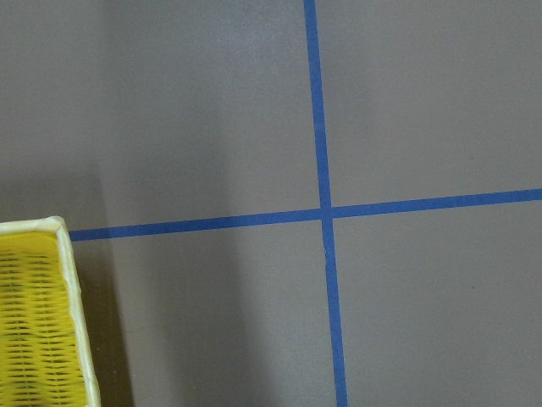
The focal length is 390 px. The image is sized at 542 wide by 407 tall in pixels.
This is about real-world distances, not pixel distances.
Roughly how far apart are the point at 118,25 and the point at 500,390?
48.3cm

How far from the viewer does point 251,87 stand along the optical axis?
0.354 meters

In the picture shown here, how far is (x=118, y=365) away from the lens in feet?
1.189

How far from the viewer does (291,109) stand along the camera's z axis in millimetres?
354

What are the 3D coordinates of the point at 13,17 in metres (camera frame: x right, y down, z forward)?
(-0.238, -0.171, 0.358)

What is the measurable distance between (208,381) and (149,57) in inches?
11.90

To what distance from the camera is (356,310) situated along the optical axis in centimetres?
35.9

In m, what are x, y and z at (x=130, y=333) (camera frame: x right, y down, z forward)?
(-0.130, 0.122, 0.361)

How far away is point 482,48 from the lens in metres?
0.347

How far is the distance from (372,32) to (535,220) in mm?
224

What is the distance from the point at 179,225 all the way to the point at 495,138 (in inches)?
11.65

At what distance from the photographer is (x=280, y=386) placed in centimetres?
36.2

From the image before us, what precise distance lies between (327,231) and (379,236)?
48 millimetres

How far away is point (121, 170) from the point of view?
36.0cm

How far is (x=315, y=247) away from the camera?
358 mm

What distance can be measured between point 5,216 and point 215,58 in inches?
9.63

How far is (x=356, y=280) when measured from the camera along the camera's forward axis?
14.07 inches

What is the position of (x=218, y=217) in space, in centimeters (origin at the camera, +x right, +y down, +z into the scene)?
(-4.8, 1.4, 35.9)
